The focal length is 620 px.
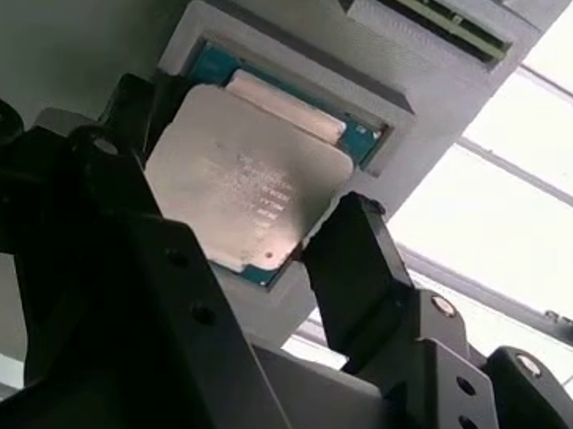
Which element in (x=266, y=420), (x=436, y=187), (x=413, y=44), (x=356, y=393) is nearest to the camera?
(x=266, y=420)

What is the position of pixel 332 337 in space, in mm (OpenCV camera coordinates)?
(9, 25, 131)

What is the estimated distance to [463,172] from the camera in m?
0.17

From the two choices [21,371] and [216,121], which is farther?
[21,371]

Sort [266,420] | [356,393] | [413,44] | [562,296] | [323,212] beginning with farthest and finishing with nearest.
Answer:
[562,296], [323,212], [413,44], [356,393], [266,420]

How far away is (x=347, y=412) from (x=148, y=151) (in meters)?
0.08

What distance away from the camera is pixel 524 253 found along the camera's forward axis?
192 mm

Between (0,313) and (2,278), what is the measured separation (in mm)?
14

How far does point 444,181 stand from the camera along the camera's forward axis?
0.17 m

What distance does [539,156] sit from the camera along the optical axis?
0.17 m

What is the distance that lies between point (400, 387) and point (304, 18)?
83mm

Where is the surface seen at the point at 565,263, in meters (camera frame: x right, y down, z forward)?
(0.081, 0.014, 0.195)

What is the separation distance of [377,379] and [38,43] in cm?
10.4

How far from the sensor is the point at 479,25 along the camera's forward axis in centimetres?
12.2

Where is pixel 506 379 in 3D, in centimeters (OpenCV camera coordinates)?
(3.7, 2.8, 11.3)

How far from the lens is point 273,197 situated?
0.490 ft

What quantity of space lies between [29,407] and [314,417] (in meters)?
0.04

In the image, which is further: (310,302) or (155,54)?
(310,302)

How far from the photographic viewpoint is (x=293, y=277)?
0.556 feet

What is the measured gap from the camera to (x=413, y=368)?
0.10 m

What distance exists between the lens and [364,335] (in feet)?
0.41

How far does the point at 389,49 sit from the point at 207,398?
10.4 cm

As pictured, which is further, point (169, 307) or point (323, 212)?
point (323, 212)
